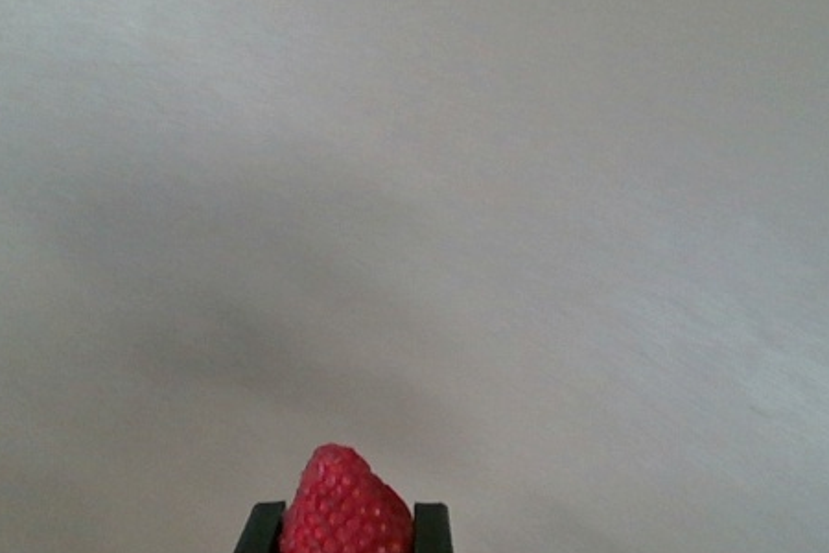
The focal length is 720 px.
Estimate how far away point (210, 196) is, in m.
0.27
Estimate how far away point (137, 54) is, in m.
0.27
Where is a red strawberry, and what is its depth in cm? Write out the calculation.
Pixel: (345, 544)
Endpoints: (280, 545), (411, 545)
Size in the image = 411 - 280 = 131 px
Real size ≈ 2.6 cm
Distance from the camera = focal length × real size / size in the image = 720 × 2.6 / 131 = 14.3 cm
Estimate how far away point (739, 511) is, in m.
0.25
